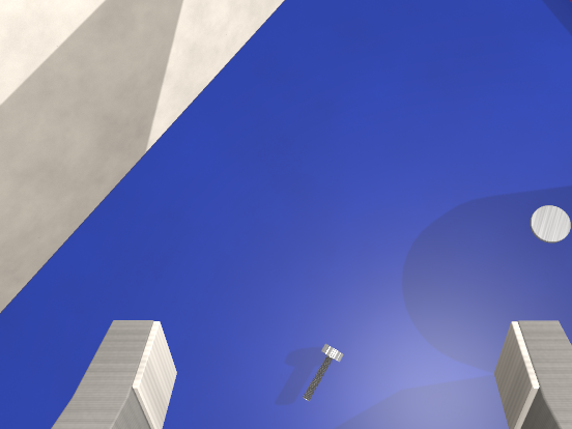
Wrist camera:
fingertips to the coin	0.158 m
sideways alignment to the bolt	Left: 0.005 m
point (x=402, y=31) side-to-side offset relative to the gripper	Right: 0.037 m
fingertips to point (x=543, y=212) along approach axis	0.115 m
sideways alignment to point (x=427, y=168)	Right: 0.047 m
